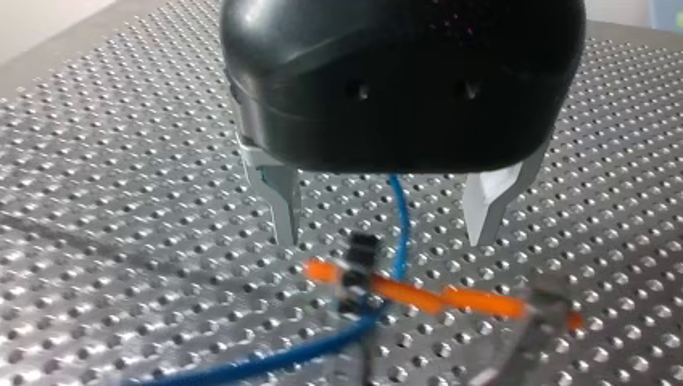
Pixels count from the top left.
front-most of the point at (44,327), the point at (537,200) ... point at (44,327)
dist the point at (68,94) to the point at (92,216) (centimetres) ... 17.2
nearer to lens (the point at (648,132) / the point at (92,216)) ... point at (92,216)
